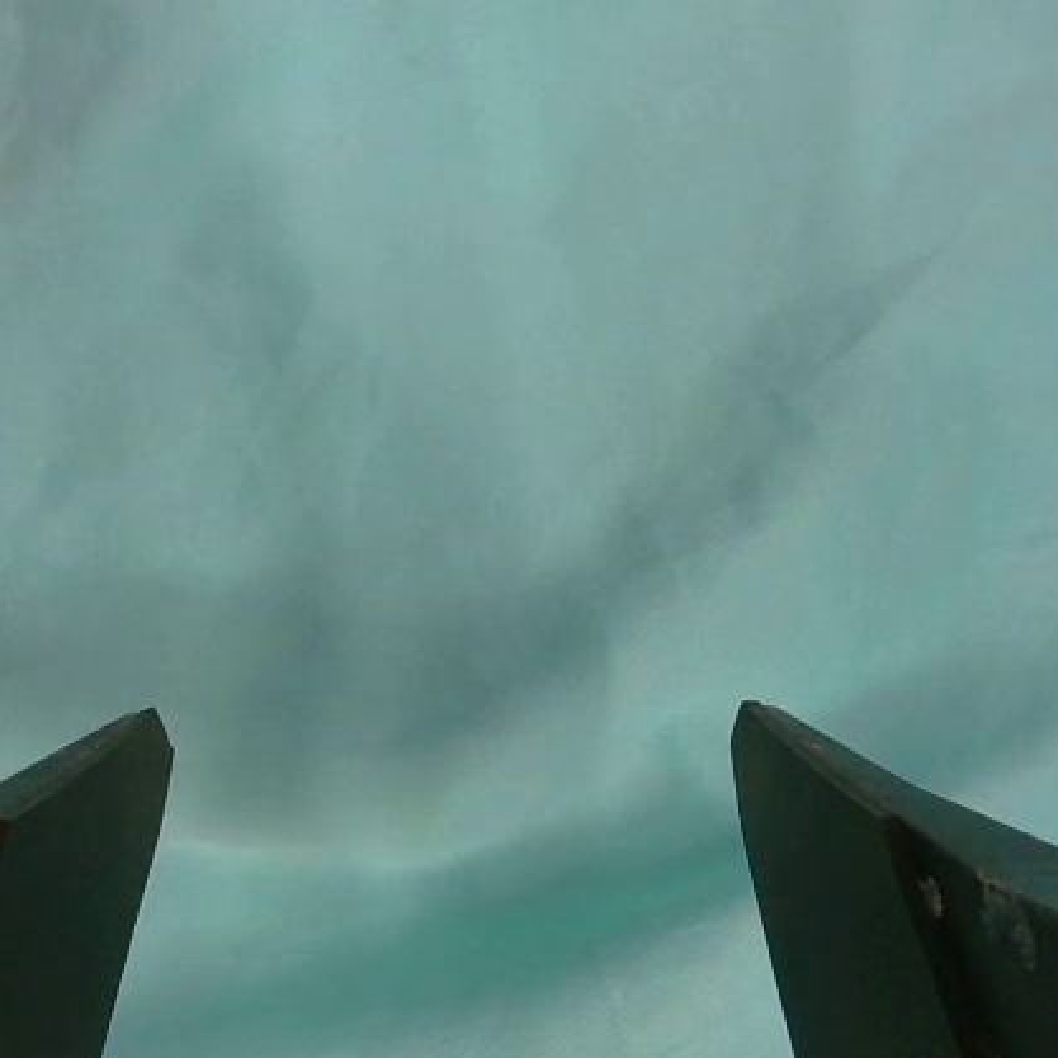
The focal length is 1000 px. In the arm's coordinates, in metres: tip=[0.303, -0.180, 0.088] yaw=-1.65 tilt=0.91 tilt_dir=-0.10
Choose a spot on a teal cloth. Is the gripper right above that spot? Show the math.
Teal cloth: at (435, 399)
Going straight down, the gripper lands at: (443, 707)
Error right in the picture ~ -0.001 m
Error up in the picture ~ 0.069 m
Picture right, in the arm's axes = (cos(yaw), sin(yaw)) = (cos(-1.65), sin(-1.65)) = (-0.079, -0.997)
Picture up, in the arm's axes = (-sin(yaw), cos(yaw)) = (0.997, -0.079)
Move = error right * picture right + error up * picture up = -0.001 * (-0.079, -0.997) + 0.069 * (0.997, -0.079) = (0.069, -0.004) m
New position = tip + move = (0.303, -0.180) + (0.069, -0.004) = (0.372, -0.184) m
Distance to move = sqrt(0.069**2 + (-0.004)**2) = 0.069 m
Lined up (within 0.02 m)? 0.069 >= 0.02, so no
